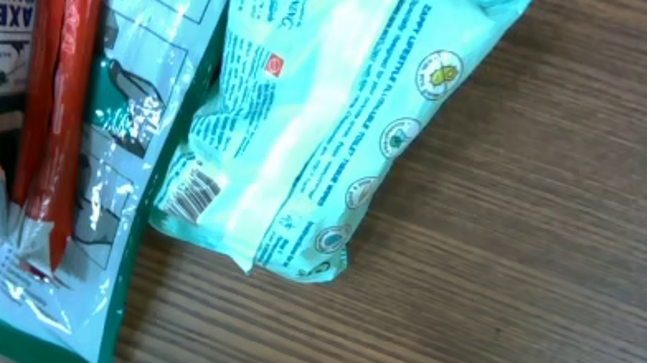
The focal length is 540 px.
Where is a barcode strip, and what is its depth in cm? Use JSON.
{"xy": [195, 192], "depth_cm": 17.3}
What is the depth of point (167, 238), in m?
0.21
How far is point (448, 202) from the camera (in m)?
0.18
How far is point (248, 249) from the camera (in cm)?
17.1
